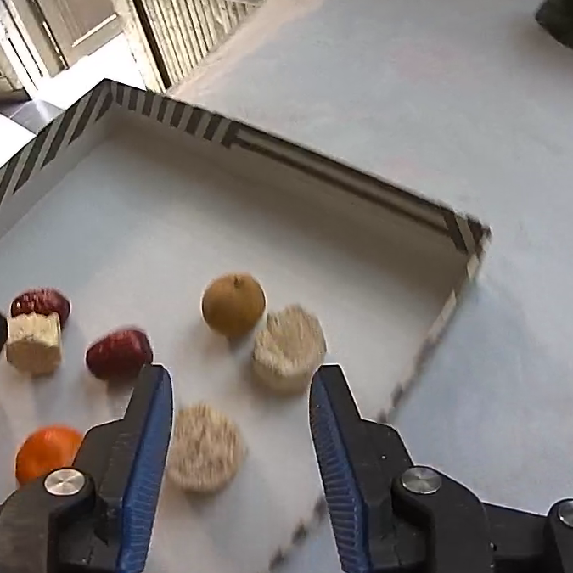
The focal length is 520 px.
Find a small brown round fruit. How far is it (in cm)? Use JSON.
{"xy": [234, 300], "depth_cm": 20.1}
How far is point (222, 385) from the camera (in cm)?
20.2
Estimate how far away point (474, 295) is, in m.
0.200
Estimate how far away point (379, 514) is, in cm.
7.3
